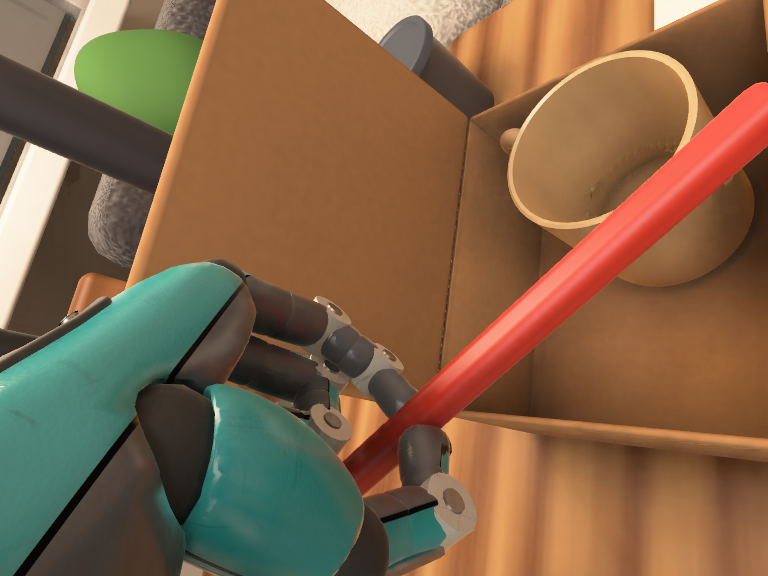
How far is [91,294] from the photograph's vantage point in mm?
408

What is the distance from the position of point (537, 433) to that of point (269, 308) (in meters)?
0.24

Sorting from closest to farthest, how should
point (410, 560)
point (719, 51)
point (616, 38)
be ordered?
1. point (410, 560)
2. point (719, 51)
3. point (616, 38)

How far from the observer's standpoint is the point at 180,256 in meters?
0.17

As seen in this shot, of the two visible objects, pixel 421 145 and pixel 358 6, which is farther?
pixel 358 6

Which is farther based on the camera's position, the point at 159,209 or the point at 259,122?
the point at 259,122

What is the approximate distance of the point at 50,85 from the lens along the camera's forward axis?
0.921 feet

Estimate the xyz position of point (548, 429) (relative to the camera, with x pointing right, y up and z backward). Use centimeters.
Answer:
(7.8, -6.7, -22.9)

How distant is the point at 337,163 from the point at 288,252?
52mm

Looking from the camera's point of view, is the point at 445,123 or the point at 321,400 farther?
the point at 445,123

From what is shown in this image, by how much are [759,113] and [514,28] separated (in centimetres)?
41.8

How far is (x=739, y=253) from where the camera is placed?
0.806 feet

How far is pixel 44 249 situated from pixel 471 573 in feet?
3.30

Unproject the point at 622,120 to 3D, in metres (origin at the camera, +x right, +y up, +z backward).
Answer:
(0.128, 0.090, -0.259)

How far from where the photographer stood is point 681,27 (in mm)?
214

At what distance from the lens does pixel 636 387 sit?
0.26 meters

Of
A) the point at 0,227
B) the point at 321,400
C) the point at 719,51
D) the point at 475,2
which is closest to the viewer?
the point at 321,400

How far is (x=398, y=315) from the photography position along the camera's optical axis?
0.24 metres

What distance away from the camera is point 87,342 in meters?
0.06

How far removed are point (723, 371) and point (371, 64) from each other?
0.23 meters

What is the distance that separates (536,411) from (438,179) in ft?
0.51

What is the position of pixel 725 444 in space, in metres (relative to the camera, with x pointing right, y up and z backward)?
(0.110, -0.050, -0.156)

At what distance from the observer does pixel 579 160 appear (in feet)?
0.91
